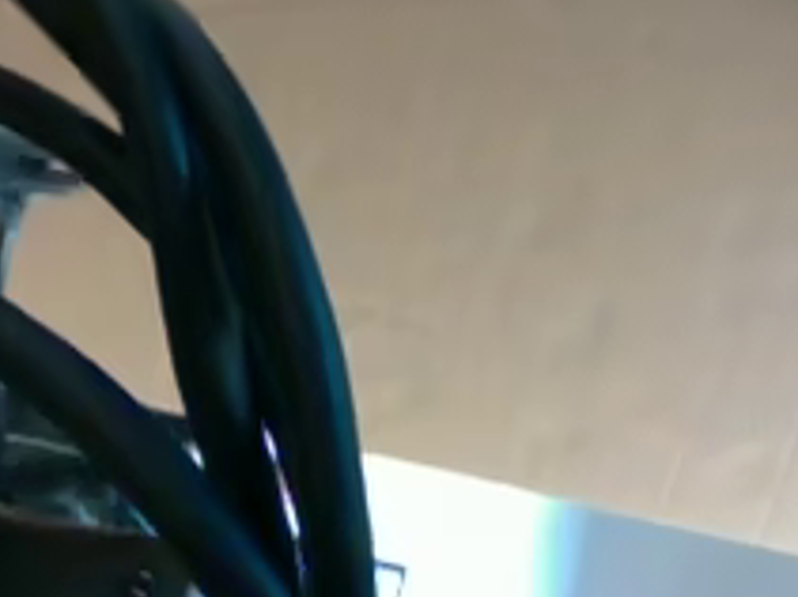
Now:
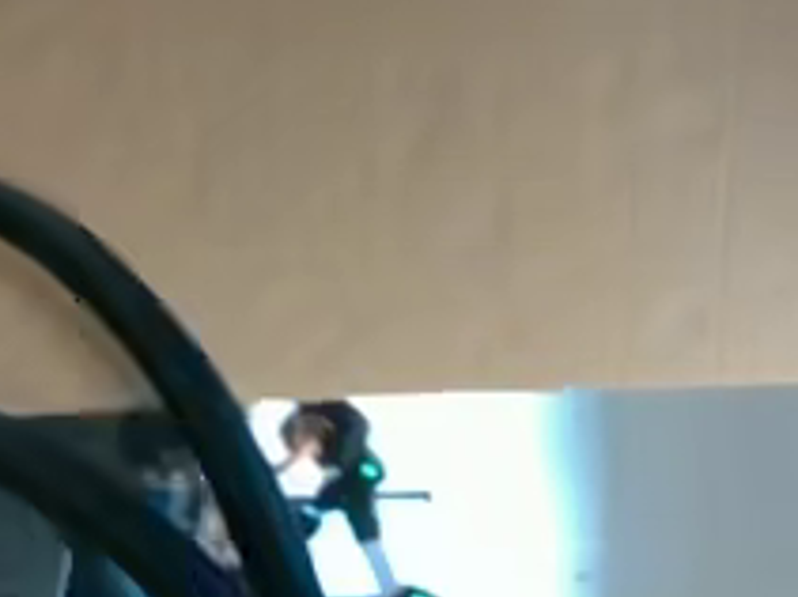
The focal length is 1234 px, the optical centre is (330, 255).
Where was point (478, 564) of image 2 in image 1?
out of view
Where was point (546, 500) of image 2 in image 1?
out of view
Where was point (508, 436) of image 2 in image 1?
[492, 528]
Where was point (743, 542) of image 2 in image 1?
out of view
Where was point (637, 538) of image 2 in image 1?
out of view
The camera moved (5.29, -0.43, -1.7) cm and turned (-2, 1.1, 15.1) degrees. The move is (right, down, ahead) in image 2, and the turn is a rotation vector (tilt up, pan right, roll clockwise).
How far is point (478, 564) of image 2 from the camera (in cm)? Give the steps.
Match in image 1: out of view, so can't triangulate
Depth ≈ 389.3 cm
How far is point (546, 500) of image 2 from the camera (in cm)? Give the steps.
Match in image 1: out of view, so can't triangulate
Depth ≈ 383.4 cm
